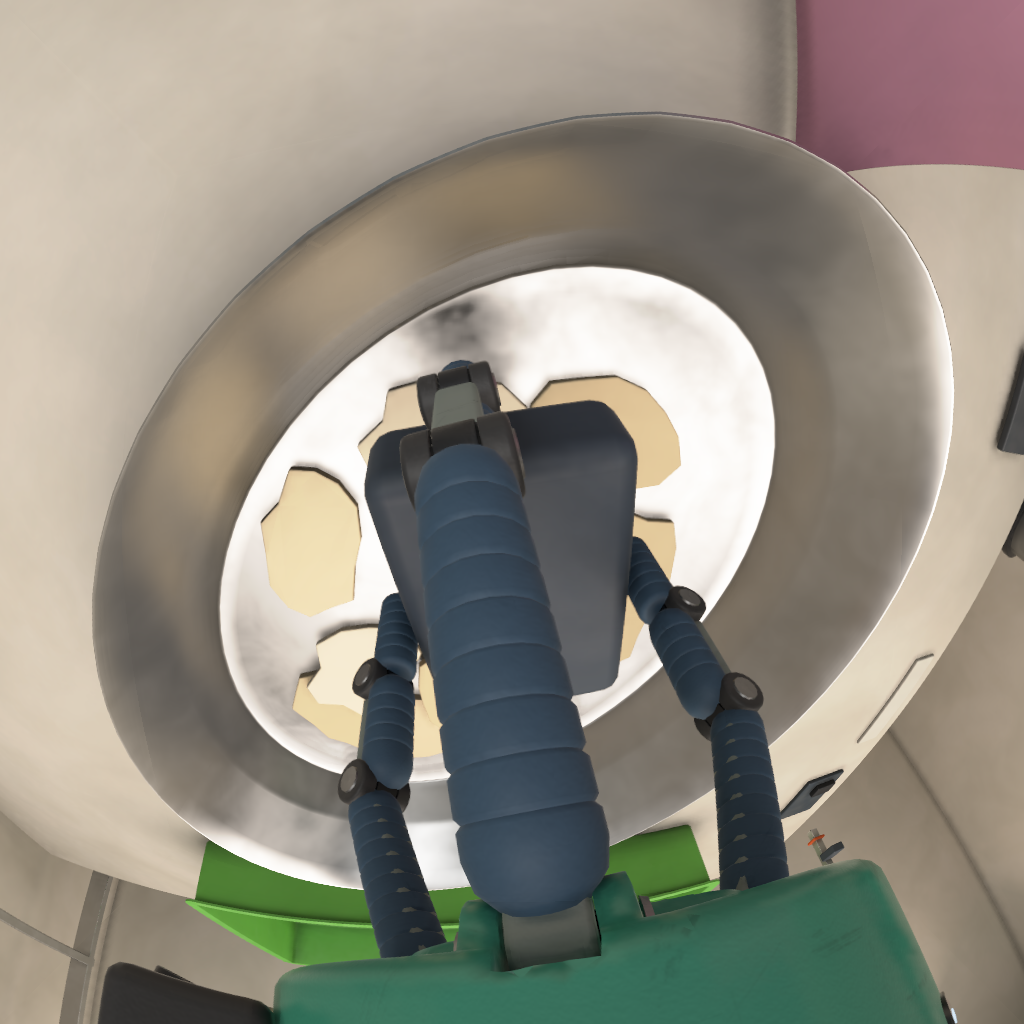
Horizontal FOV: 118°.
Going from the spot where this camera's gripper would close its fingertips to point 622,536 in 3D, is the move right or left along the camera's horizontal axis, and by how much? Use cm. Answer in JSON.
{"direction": "right", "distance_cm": 3.8}

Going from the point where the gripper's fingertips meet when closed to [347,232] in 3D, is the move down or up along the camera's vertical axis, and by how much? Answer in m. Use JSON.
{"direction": "up", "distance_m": 0.113}

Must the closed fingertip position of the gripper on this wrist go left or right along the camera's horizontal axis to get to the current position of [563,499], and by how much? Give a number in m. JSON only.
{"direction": "right", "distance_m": 0.018}

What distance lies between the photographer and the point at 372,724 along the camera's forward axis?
0.140 meters

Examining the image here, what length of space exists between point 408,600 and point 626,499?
0.076 m

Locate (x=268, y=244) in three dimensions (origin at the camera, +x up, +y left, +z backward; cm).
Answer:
(16.3, 14.8, -24.7)

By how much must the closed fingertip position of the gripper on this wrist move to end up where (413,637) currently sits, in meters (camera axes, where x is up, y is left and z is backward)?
(-0.038, 0.032, -0.001)

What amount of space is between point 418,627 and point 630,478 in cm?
8.6

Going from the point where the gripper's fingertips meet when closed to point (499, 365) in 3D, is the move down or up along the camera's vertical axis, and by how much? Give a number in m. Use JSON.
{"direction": "up", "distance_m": 0.100}

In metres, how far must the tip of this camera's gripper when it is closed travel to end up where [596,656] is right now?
0.063

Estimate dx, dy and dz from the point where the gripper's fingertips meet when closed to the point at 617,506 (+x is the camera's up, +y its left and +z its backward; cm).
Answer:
(1.0, -3.5, 3.3)

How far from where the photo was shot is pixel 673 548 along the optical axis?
0.377 meters

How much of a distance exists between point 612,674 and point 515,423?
11.9 cm

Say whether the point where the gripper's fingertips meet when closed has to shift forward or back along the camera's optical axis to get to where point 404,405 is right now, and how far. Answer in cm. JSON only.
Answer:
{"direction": "forward", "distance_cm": 12.4}

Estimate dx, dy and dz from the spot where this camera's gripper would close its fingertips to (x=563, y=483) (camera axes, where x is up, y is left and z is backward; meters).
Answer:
(0.016, -0.018, 0.041)

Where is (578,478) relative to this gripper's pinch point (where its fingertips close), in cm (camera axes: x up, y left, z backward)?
(1.8, -2.2, 4.1)

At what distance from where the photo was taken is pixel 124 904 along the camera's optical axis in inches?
40.21

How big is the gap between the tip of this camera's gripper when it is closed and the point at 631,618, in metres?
0.275

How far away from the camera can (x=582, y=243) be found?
0.239 metres

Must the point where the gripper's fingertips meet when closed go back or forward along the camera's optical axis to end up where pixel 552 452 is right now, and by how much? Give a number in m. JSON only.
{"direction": "back", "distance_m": 0.043}
